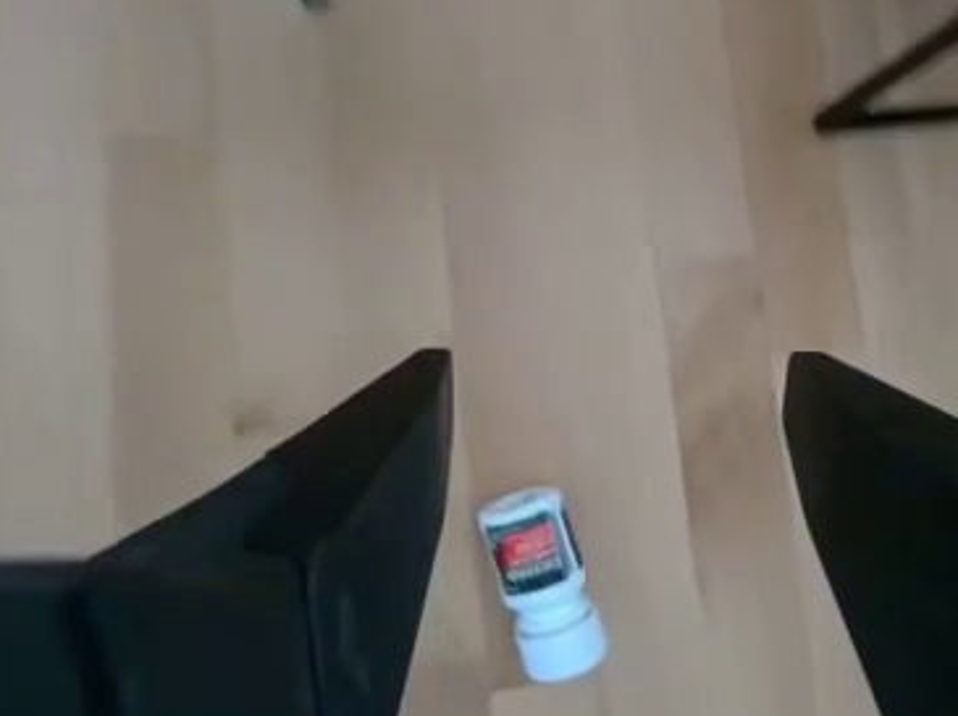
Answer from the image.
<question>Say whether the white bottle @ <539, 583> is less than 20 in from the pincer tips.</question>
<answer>yes</answer>
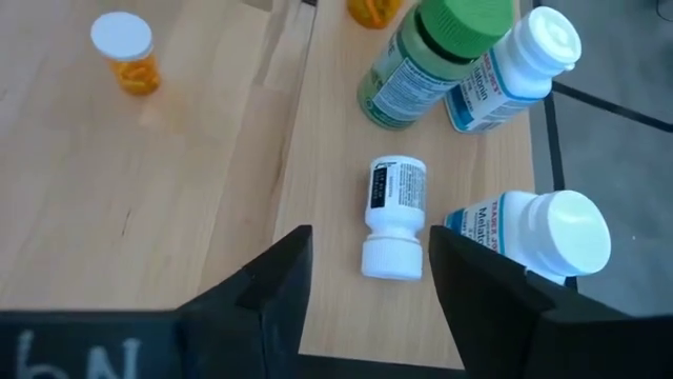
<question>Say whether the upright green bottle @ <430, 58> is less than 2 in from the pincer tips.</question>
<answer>no</answer>
